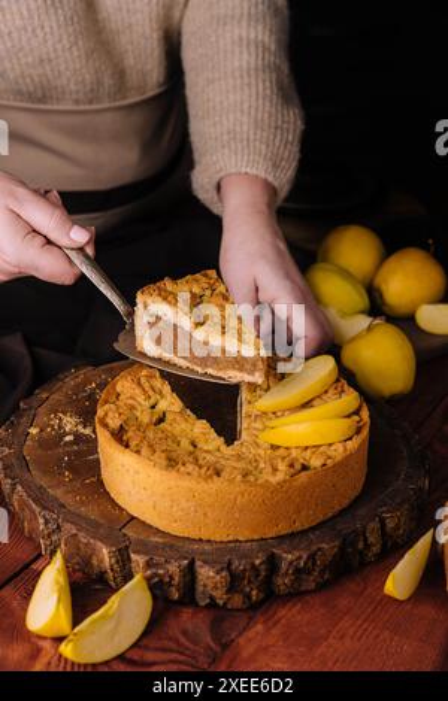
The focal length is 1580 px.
What is the true 3D distance from the surface at (250, 594) to the golden pie crust seen at (218, 472) (inches)? Answer: 3.6in
What is the true 3D distance from the surface at (324, 457) to the slice of tart seen at (197, 328) (inches)? Answer: 6.2in
What is the true 3D distance from the surface at (356, 567) to the surface at (150, 172) (inches)? Answer: 22.9in
How far away does the slice of tart seen at (197, 328) sit from the point where this was shot (inches)? Answer: 49.8in
What's the depth of the golden pie crust seen at (218, 472) in this frame (inches)? Answer: 46.1in
